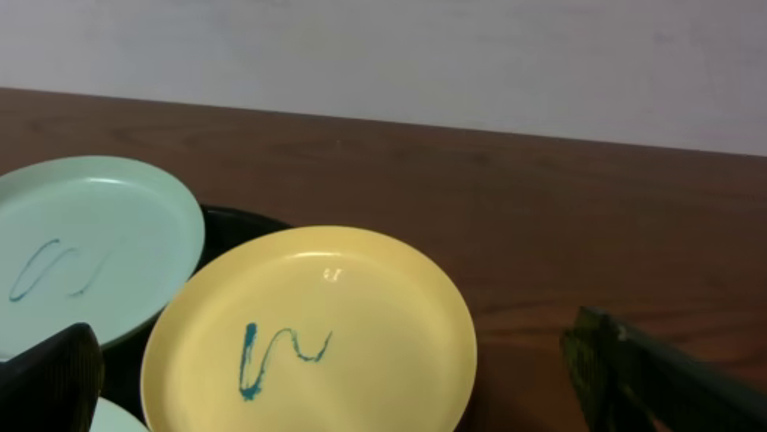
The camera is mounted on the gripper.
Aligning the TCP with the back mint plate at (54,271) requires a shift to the left.
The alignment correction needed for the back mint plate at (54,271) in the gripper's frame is 18.5 cm to the left and 12.1 cm down.
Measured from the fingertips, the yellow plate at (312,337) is 19.9 cm away.
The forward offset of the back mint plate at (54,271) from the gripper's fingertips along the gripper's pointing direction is 19.7 cm.
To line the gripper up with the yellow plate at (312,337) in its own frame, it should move 0.6 cm to the left and 13.3 cm down.
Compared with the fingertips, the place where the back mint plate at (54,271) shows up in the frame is higher.
